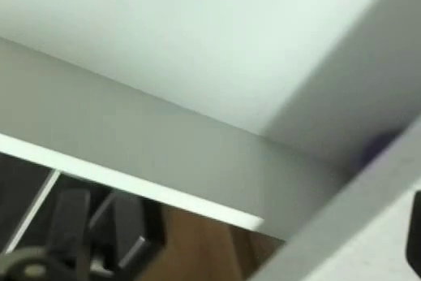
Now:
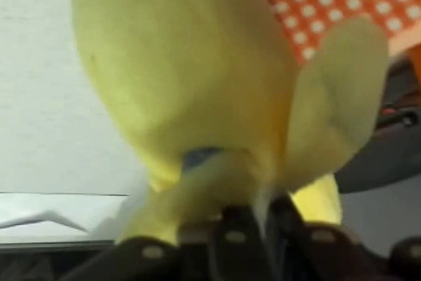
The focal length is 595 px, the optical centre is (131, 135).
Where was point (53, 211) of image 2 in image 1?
out of view
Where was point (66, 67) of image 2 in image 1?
out of view
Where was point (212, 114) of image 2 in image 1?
out of view
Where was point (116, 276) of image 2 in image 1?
on the gripper
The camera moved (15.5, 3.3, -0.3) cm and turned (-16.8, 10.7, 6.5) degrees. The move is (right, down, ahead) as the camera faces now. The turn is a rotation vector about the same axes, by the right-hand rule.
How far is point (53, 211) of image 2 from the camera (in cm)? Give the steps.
Same point in image 1: out of view, so can't triangulate
Estimated depth ~ 61.9 cm
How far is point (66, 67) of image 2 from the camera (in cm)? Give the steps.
Same point in image 1: out of view, so can't triangulate
Estimated depth ~ 42.0 cm
